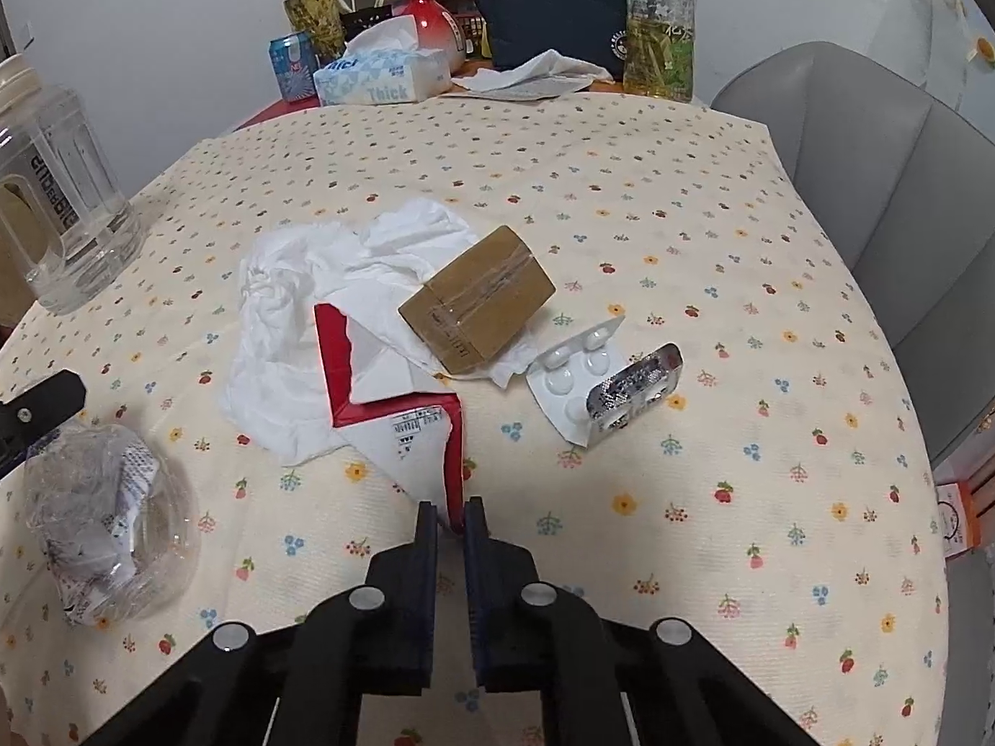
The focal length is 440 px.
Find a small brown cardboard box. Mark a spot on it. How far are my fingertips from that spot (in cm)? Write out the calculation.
Where the fingertips would meet: at (447, 519), depth ≈ 12.9 cm
Small brown cardboard box: at (482, 298), depth ≈ 14.3 cm
Forward = object depth − fingertip depth = 14.3 − 12.9 = 1.4 cm
Right of the fingertips ≈ 1.2 cm
Down from the fingertips ≈ -6.9 cm
Total distance = √(forward² + right² + down²) = √(1.4² + 1.2² + (-6.9)²) = 7.1 cm
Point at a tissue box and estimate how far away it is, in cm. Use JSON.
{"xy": [378, 77], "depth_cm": 38.0}
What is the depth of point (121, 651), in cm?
11.0
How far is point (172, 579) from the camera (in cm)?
12.8
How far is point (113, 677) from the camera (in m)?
0.103
